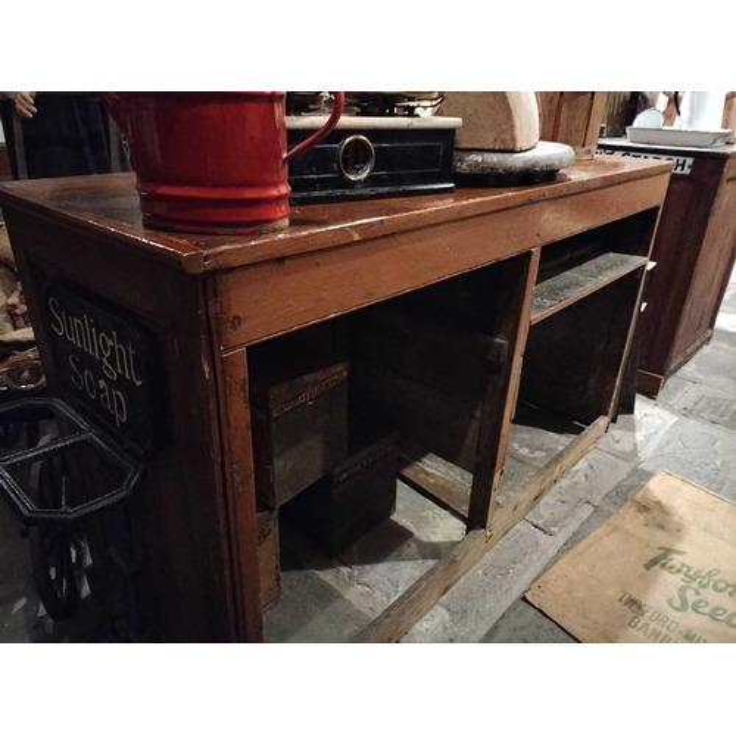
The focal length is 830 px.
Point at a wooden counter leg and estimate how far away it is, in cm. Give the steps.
Position in the image: (242, 499)
Edges: (233, 355), (250, 641)
Span in pixels = √((250 − 233)² + (641 − 355)²) = 287 px
True span ≈ 58.5 cm
Depth = focal length × true span / span in pixels = 830 × 58.5 / 287 = 169.2 cm
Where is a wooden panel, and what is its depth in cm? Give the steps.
Position in the image: (404, 262)
Edges: (218, 315), (664, 187)
Span in pixels = √((664 − 218)² + (315 − 187)²) = 464 px
True span ≈ 98.7 cm
Depth = focal length × true span / span in pixels = 830 × 98.7 / 464 = 176.6 cm
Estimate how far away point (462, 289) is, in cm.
245.6
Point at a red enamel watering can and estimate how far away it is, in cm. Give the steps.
Position in the image: (212, 156)
Edges: (130, 144), (286, 168)
Span in pixels = √((286 − 130)² + (168 − 144)²) = 158 px
True span ≈ 28.4 cm
Depth = focal length × true span / span in pixels = 830 × 28.4 / 158 = 149.2 cm
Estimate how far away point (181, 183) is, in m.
1.51
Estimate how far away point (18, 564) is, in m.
2.58
